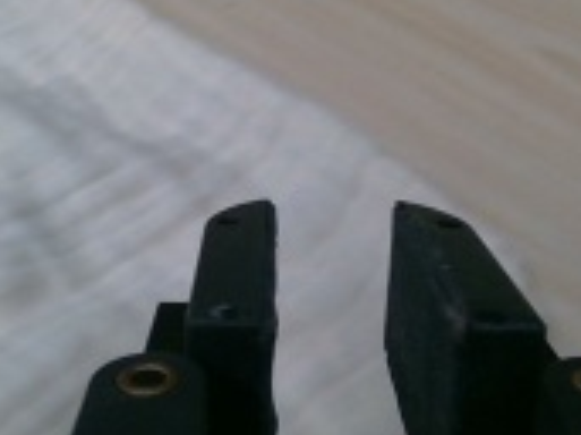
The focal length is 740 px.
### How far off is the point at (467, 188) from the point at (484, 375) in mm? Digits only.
114

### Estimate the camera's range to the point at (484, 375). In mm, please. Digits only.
73

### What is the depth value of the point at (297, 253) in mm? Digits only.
174

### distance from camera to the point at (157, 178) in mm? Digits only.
184

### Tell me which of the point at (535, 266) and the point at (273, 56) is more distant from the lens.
point at (273, 56)

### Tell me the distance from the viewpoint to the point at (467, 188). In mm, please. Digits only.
183

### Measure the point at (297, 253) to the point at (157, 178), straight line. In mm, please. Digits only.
40

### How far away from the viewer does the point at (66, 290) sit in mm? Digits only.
168

